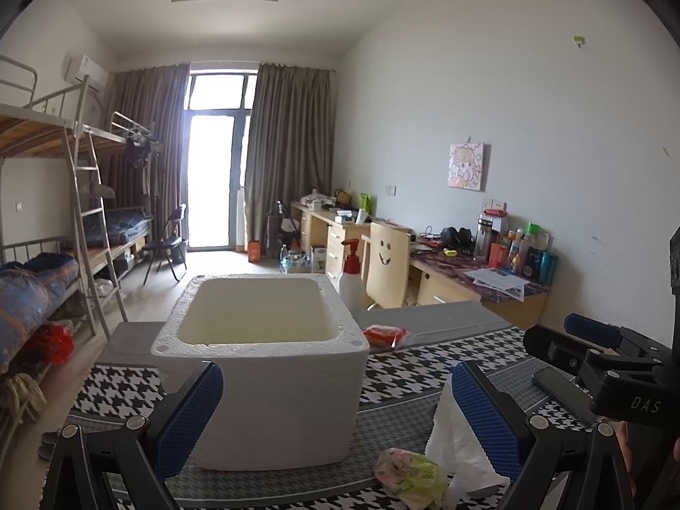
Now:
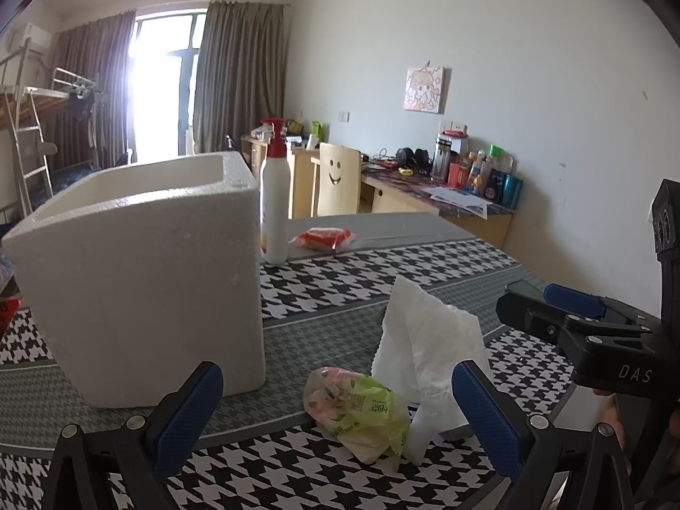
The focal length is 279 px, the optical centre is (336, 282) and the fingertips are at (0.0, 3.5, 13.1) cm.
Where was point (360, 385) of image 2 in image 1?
[416, 461]
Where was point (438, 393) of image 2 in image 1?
[469, 466]
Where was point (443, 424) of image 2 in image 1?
[471, 487]
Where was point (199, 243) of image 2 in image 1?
[328, 378]
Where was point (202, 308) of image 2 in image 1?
[319, 413]
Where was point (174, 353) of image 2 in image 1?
[289, 439]
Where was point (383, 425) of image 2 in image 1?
[430, 487]
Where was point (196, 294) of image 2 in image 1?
[318, 406]
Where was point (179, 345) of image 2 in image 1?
[295, 434]
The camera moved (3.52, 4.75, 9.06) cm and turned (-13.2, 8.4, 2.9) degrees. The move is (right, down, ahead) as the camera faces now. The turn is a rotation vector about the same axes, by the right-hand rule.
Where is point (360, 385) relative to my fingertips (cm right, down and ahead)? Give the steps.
In image 1: (416, 461)
Lens distortion: too large to triangulate
Depth ≈ 18.7 cm
Right of the camera ≈ 1.7 cm
Down from the camera ≈ 7.3 cm
Offset = (right, down, depth) - fingertips = (1.7, 7.3, 18.7) - (0.0, 3.5, 13.1) = (1.7, 3.8, 5.6) cm
Between the fingers? no
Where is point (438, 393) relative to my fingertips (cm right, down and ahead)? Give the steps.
In image 1: (469, 466)
Lens distortion: too large to triangulate
Depth ≈ 17.8 cm
Right of the camera ≈ 7.3 cm
Down from the camera ≈ 8.0 cm
Offset = (right, down, depth) - fingertips = (7.3, 8.0, 17.8) - (0.0, 3.5, 13.1) = (7.3, 4.5, 4.7) cm
Between the fingers? no
